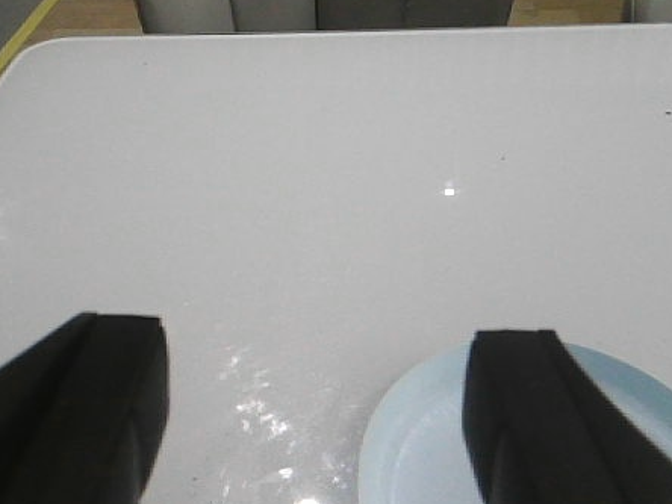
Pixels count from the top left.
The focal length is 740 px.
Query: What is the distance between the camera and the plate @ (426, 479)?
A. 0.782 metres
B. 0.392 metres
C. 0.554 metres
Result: B
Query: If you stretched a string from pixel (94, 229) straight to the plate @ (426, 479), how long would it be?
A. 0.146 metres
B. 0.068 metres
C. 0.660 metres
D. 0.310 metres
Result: D
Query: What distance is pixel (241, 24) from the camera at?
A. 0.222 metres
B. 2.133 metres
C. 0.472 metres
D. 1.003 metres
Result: D
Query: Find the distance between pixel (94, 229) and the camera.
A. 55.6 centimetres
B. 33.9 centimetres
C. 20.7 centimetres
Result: A
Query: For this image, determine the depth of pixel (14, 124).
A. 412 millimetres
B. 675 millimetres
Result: B
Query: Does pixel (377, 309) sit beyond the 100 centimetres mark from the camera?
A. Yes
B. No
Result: B
